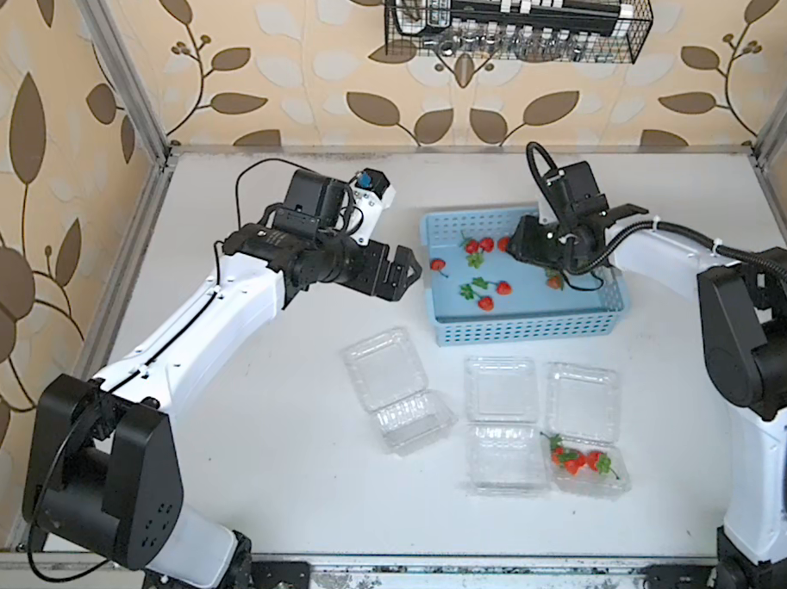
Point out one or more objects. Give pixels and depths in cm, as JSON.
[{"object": "black white tool set", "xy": [461, 15], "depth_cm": 87.4}]
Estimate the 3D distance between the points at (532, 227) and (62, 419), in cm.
65.9
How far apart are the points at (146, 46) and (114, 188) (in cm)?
25.3
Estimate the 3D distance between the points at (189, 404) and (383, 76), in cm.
76.8
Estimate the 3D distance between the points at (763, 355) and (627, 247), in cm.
19.5
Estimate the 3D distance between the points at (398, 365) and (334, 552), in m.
0.262
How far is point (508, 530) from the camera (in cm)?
81.6
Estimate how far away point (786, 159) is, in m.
1.220
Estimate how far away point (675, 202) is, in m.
1.209
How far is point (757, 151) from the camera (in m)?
1.256
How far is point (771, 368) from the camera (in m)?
0.554
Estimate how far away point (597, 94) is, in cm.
117.8
